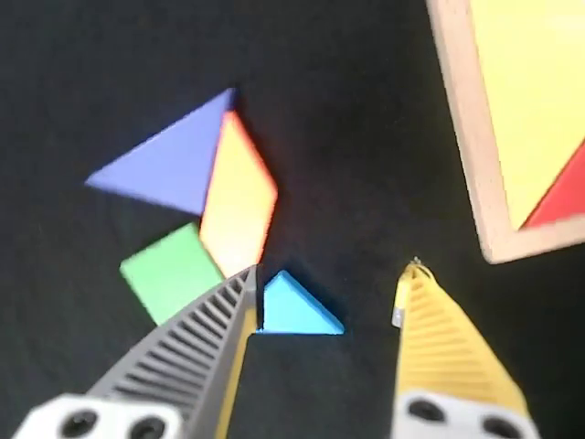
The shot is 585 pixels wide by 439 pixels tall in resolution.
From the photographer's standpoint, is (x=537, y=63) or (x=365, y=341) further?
(x=365, y=341)

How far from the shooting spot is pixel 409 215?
154 mm

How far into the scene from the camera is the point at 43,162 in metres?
0.163

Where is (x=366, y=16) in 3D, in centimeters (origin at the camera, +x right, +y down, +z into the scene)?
(2.8, -6.7, 14.1)

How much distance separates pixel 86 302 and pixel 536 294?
7.01 inches

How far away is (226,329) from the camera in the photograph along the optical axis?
0.326 feet

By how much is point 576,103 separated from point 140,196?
0.157m

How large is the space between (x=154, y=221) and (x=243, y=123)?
0.052m

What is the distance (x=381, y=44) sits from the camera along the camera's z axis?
0.467 feet

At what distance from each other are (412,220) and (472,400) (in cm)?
8.5

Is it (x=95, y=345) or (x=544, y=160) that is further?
(x=95, y=345)

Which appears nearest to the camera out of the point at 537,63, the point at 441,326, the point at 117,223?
the point at 441,326

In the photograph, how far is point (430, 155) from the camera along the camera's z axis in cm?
14.9

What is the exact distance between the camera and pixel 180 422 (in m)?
0.069

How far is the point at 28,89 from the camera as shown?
0.515 ft

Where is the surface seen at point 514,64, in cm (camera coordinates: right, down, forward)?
(7.6, -4.9, 13.7)

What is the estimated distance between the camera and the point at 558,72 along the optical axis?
0.448ft

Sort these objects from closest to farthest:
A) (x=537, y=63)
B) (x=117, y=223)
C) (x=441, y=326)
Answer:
(x=441, y=326) → (x=537, y=63) → (x=117, y=223)

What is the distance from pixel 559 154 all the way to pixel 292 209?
9.4 cm

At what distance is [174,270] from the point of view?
160 mm

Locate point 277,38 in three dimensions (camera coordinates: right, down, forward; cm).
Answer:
(-0.2, -6.1, 14.5)

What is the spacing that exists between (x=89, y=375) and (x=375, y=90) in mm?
168

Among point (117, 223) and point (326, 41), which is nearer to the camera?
point (326, 41)
